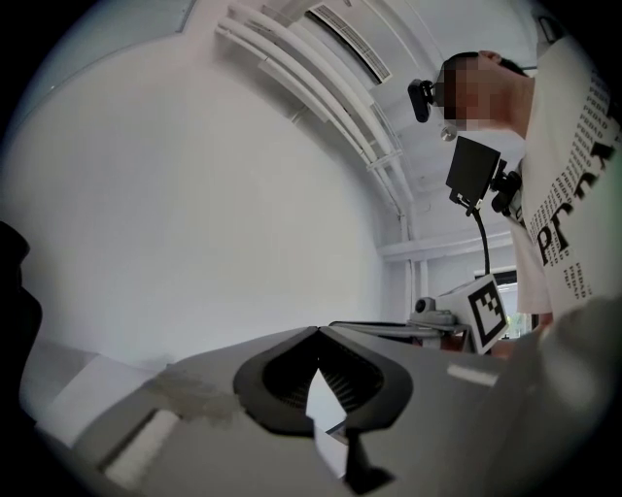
The spot at x=272, y=212 is how far from the camera? No need to be exact.
=> 0.8 metres
How far apart are the spot at x=378, y=304 and the spot at x=272, y=212 in real space, point to point? No need to be exact.
=> 1.5 metres
Compared with the spot at x=385, y=247, is the spot at x=242, y=257 farther from the camera?
=> no
Need depth of the spot at x=395, y=259 from the camera. No need to be exact.
=> 1.7 metres
Guess how far the spot at x=409, y=158 is from the lens. No need to be exact.
=> 1.7 metres
Tell me the distance from the camera to the spot at x=254, y=171. No need to be exact.
=> 0.8 metres
How far back from the lens is the spot at x=378, y=304? No need to be exact.
=> 1.6 metres
